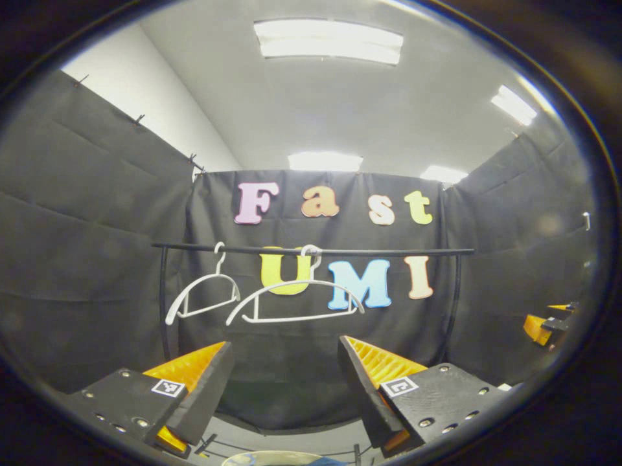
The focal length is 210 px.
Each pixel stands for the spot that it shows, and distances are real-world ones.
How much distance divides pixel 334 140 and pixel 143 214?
8.634 feet

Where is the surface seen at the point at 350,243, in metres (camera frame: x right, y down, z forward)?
(0.229, 0.065, 1.186)

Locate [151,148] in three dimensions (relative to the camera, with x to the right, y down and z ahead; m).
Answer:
(-1.005, -0.644, 0.941)

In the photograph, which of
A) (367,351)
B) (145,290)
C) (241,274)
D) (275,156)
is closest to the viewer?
(367,351)

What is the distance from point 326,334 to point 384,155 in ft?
9.827

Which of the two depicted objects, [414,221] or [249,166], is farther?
[249,166]

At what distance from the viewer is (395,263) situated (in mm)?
1098

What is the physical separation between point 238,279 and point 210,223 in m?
0.472

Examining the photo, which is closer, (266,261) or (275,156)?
(266,261)

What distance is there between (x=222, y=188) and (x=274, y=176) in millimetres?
380

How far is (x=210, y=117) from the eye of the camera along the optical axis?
2.013 metres

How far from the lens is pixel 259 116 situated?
214.8 centimetres

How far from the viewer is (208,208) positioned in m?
1.277

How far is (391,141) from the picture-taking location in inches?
100.27

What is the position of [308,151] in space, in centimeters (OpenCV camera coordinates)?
(-1.4, -144.2, 299.0)

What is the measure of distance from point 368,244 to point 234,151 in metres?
2.764

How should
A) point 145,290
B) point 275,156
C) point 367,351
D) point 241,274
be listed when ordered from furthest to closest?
point 275,156 > point 241,274 > point 145,290 > point 367,351

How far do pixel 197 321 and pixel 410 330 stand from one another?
1223mm

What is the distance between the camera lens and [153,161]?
3.164ft

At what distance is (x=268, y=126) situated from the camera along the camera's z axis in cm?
237.7

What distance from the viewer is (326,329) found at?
0.958 metres

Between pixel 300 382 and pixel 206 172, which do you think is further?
pixel 206 172

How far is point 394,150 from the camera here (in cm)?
274.8
